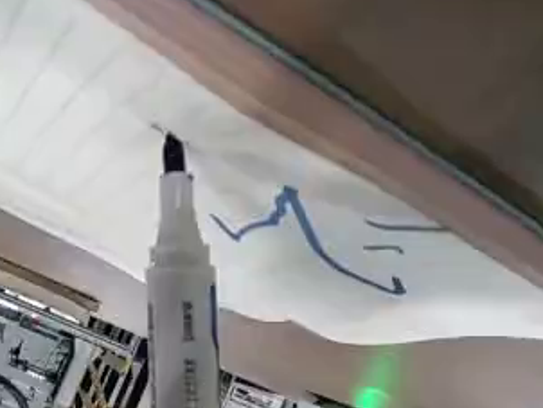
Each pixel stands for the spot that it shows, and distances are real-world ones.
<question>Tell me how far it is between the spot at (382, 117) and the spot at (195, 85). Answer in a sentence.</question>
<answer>The vector from the spot at (382, 117) to the spot at (195, 85) has a length of 3.0 cm.</answer>
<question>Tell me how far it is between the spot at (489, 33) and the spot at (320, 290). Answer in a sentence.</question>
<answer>The vector from the spot at (489, 33) to the spot at (320, 290) has a length of 13.0 cm.</answer>
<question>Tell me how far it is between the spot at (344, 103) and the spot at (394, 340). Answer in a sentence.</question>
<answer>The vector from the spot at (344, 103) to the spot at (394, 340) has a length of 13.0 cm.</answer>
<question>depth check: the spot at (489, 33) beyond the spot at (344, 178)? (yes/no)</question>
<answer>No.</answer>
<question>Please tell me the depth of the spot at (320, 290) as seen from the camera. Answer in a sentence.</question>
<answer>The camera sees the spot at (320, 290) at a depth of 20.8 cm.</answer>
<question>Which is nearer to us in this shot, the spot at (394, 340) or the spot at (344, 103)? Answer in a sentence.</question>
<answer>Of the spot at (394, 340) and the spot at (344, 103), nearest the camera position is the spot at (344, 103).</answer>
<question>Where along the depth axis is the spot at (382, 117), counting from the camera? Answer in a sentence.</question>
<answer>The spot at (382, 117) lies at roughly 11.5 cm from the camera.</answer>
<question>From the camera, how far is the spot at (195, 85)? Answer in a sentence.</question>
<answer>Measured from the camera, the spot at (195, 85) is 11.3 cm away.</answer>
